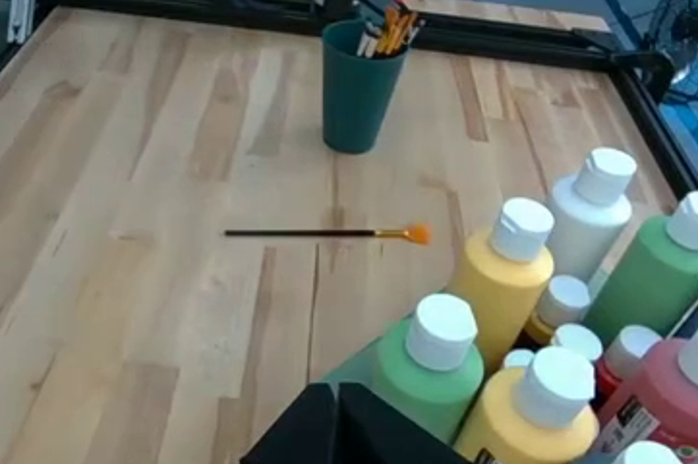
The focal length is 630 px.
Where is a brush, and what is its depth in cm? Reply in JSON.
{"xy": [414, 232], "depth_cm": 55.8}
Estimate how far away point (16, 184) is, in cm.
55.4
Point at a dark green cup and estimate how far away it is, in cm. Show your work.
Position in the image: (358, 80)
Edge pixels: (323, 86), (395, 86)
Size in the image = 395 - 323 = 72 px
Physical size ~ 6.6 cm
Depth = focal length * physical size / size in the image = 630 * 6.6 / 72 = 57.8 cm
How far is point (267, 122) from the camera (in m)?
0.66
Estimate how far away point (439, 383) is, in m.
0.27
